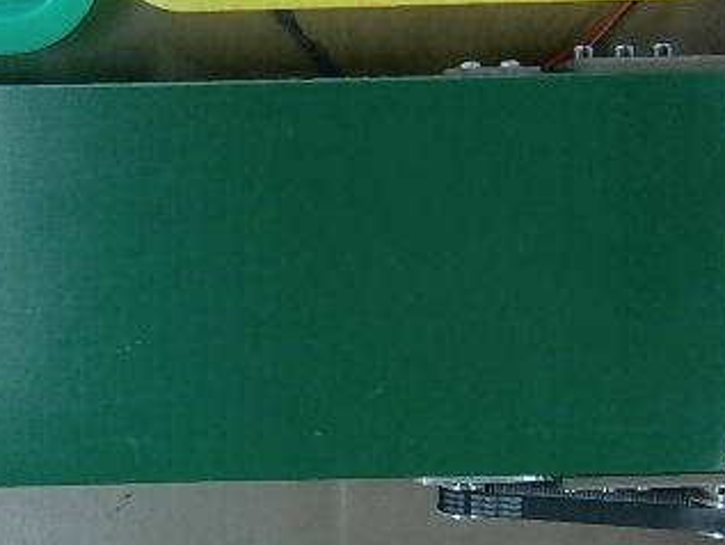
The distance from the surface at (248, 493) to the surface at (184, 46) is 19.7 centimetres.
A string stretched from the surface at (126, 349) to the surface at (719, 507) would measure 23.9 centimetres.
For the surface at (248, 493) versus the surface at (126, 349), the deeper object is the surface at (248, 493).
Looking through the camera, the surface at (575, 8) is about 45.8 centimetres away.
The segment joining the surface at (575, 8) and the surface at (115, 140) has a length of 20.3 centimetres.
Seen from the camera, of the surface at (184, 46) and the surface at (115, 140) the further one is the surface at (184, 46).
In this image, the depth of the surface at (719, 507) is roughly 42.0 centimetres.
